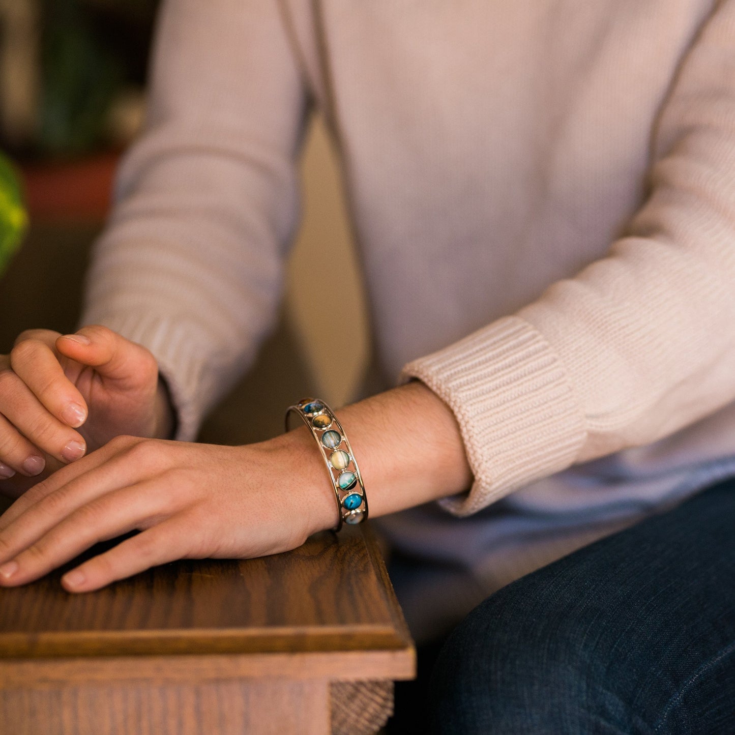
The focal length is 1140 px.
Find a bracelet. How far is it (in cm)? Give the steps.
Pixel: (334, 459)
Endpoints: (310, 398), (361, 522)
Size in the image = sqrt((361 - 310)**2 + (522 - 398)**2) = 134 px
True size ~ 6.4 cm
Distance = focal length * true size / size in the image = 1140 * 6.4 / 134 = 54.4 cm
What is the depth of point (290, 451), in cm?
54.8
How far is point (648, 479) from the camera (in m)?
0.729
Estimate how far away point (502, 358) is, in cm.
57.5
